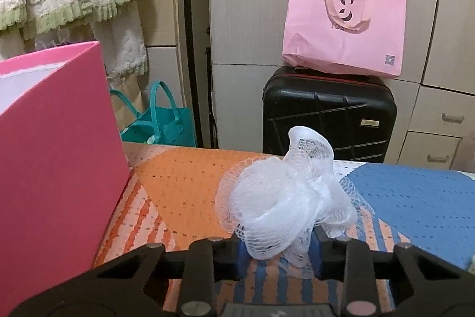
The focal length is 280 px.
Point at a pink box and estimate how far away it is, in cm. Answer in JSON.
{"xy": [50, 168], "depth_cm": 10.3}
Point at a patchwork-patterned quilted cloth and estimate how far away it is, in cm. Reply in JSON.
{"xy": [459, 216], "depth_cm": 18.8}
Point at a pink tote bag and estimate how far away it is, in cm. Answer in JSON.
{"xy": [345, 25], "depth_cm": 64.3}
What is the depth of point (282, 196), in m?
0.127
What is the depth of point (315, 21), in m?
0.650
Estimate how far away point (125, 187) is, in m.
0.195
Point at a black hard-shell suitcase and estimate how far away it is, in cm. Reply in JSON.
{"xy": [352, 111], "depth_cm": 67.1}
